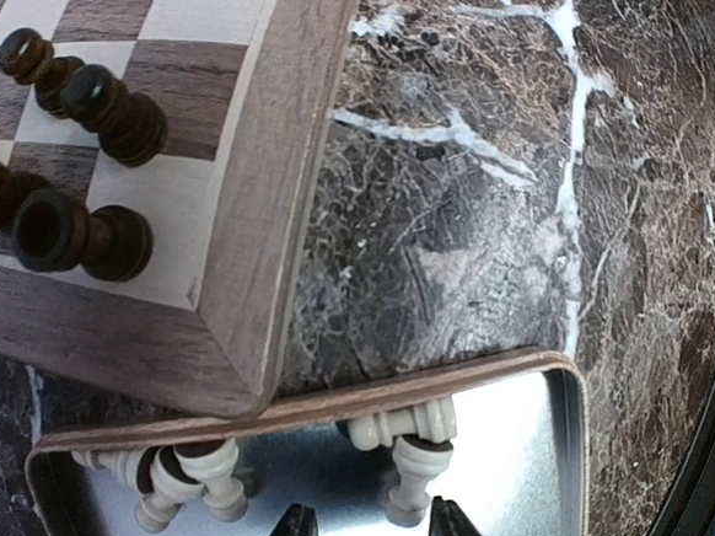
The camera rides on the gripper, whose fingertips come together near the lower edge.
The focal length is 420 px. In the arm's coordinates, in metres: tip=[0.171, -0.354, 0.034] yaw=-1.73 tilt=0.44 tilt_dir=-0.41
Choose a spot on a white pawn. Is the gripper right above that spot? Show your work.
White pawn: at (207, 461)
Where the gripper would land: (365, 485)
Gap right in the image ≈ -0.041 m
Gap up in the image ≈ 0.015 m
Image right, in the arm's axes = (cos(yaw), sin(yaw)) = (cos(-1.73), sin(-1.73)) = (-0.159, -0.987)
Image up, in the arm's axes = (-sin(yaw), cos(yaw)) = (0.987, -0.159)
Move = gap right × image right + gap up × image up = -0.041 × (-0.159, -0.987) + 0.015 × (0.987, -0.159) = (0.021, 0.038) m
New position = tip + move = (0.171, -0.354) + (0.021, 0.038) = (0.192, -0.316) m
Length of the move = √(0.021² + 0.038²) = 0.043 m
Lined up (within 0.02 m)? 0.043 ≥ 0.02, so no
